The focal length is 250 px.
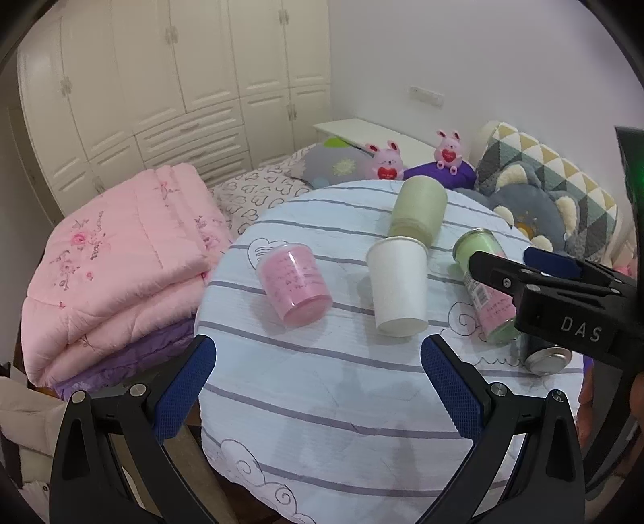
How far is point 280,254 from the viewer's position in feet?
0.82

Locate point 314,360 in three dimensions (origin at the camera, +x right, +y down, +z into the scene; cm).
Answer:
(-0.2, 9.2, 23.1)

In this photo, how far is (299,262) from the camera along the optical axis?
24.8 cm

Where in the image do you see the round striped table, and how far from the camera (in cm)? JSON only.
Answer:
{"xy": [322, 387], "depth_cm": 21.1}

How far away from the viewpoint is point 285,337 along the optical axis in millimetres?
249

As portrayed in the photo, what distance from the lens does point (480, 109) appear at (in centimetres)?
83.4

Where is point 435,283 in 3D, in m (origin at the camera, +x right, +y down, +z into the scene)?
(0.149, 0.023, 0.287)

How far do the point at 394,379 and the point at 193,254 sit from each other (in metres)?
0.60

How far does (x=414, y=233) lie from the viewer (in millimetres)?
292

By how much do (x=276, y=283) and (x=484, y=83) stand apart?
130.5 cm

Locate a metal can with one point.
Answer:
(548, 359)

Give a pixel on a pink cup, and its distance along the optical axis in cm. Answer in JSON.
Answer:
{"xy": [294, 282], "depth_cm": 23.4}

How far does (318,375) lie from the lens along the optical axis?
0.22 metres

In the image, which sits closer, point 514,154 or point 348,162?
point 514,154

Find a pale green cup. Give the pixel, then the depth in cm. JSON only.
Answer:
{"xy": [421, 209], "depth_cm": 29.5}

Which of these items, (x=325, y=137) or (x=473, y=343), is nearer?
(x=473, y=343)

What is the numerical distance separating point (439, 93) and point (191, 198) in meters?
1.35

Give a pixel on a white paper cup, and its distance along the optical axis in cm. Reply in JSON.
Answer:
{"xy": [398, 286], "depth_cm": 22.3}

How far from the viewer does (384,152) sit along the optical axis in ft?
2.06

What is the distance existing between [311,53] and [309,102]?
1.464ft

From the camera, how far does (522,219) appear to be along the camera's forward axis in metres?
0.61

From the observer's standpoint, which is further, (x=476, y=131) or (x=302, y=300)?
(x=476, y=131)
